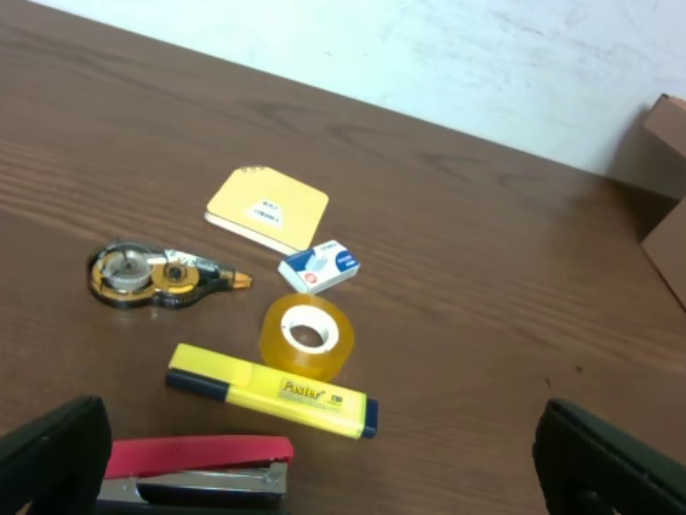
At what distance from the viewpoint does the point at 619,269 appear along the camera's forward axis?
1.625ft

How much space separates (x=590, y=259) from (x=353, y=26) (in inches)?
14.59

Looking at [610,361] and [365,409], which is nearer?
[365,409]

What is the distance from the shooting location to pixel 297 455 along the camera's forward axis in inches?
9.37

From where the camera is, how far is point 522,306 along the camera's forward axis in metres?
0.393

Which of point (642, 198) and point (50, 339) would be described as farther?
point (642, 198)

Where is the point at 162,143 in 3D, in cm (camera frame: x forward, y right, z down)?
(39.5, -15.7, -9.9)

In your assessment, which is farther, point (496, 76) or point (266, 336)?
point (496, 76)

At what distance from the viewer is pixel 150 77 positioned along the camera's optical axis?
1.548 ft

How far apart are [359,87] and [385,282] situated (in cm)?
33.3

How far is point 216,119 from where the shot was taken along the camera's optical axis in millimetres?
452

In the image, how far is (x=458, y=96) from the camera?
603 mm

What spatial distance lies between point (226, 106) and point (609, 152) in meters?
0.522

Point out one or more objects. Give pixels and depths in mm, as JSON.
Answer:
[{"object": "stapler", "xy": [202, 469], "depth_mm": 203}]

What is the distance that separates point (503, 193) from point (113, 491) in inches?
18.84

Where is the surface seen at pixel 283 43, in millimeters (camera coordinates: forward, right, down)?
(556, -72, -258)

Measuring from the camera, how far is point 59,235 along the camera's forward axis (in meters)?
0.287

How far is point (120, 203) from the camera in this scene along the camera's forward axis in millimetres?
326
